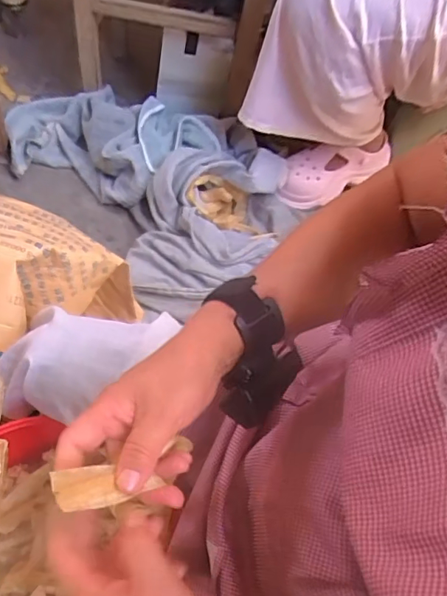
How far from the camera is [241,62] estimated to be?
1129 mm

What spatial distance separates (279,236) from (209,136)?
242 millimetres

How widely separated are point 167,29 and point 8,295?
2.162 feet

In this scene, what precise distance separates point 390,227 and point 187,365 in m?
0.164

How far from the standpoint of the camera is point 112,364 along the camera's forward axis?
44.2 cm

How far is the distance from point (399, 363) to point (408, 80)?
79.6 centimetres

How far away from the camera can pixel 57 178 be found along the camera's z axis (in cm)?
112.5

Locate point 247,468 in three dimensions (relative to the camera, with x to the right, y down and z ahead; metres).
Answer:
(0.017, 0.148, 0.398)

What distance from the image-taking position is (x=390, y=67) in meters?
0.962

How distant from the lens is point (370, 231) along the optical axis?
369 mm

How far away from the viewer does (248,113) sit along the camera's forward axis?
0.973m

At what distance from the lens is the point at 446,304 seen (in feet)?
0.911

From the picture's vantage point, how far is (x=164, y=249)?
996 mm

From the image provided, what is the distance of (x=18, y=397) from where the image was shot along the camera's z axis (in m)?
0.498

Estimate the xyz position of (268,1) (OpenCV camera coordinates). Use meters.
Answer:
(0.050, -0.491, 1.030)

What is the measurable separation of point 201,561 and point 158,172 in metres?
0.787

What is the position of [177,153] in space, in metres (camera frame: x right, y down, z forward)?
(-0.110, -0.257, 1.028)
